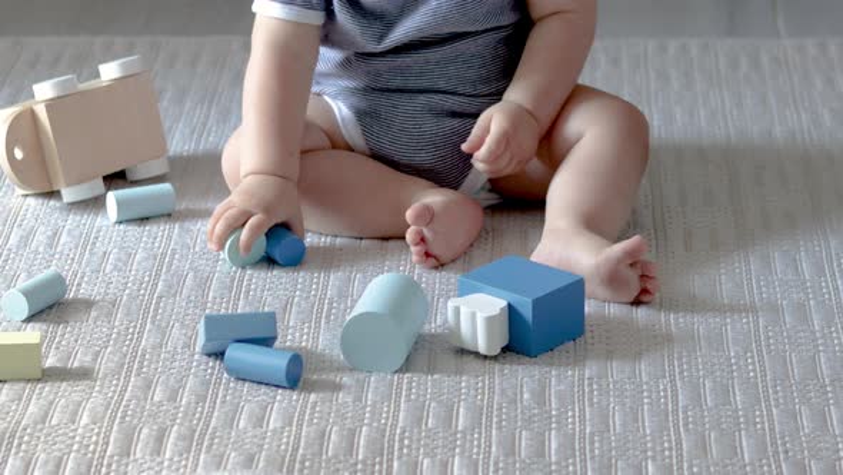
<question>Give the depth of the light blue cylinder block near [385, 324] relative to the camera. Roughly is fine.</question>
<answer>About 6 feet from the camera.</answer>
<question>Estimate how far from the lens the surface at [359, 208] is. Roughly is fine.</question>
<answer>Close to 7 feet.</answer>
<question>Work out how far the pastel wooden toy near [532, 302] is from the camera's viewpoint. Roughly is fine.</question>
<answer>It's about 6 feet away.</answer>
<question>For this image, is the camera closer to the surface at [717, 392] or not, when compared with the surface at [375, 223]? True or false?</question>
<answer>True</answer>
<question>How far apart are the surface at [359, 208] and the white wooden block near [479, 324] in real space, point to point? Roughly is fine.</question>
<answer>Close to 1 foot.</answer>
